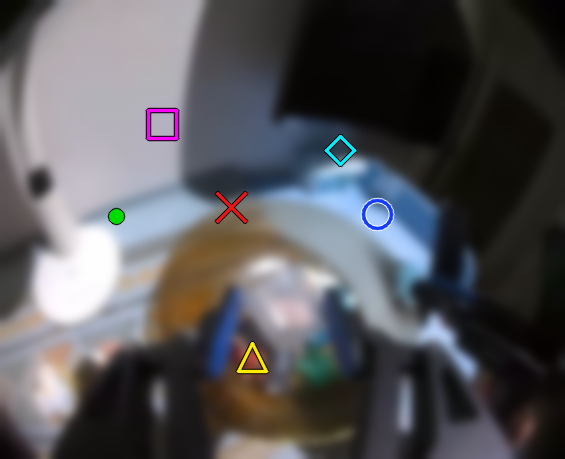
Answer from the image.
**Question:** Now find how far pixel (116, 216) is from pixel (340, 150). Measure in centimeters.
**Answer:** 53.2 centimeters

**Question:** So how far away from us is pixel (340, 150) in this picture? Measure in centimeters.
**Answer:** The camera is 53.1 centimeters from pixel (340, 150).

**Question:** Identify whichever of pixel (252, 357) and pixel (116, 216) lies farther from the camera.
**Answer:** Pixel (116, 216) is further.

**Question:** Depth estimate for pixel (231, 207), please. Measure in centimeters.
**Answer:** 24.5 centimeters, roughly.

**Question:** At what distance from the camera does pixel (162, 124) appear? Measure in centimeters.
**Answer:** Depth: 24.4 centimeters.

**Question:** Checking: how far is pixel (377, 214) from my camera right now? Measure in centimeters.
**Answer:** 46.1 centimeters.

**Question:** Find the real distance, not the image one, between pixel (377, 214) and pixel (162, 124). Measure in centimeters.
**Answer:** Roughly 45.8 centimeters in a straight line.

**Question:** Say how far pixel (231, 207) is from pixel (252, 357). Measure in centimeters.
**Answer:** It's about 16.3 centimeters.

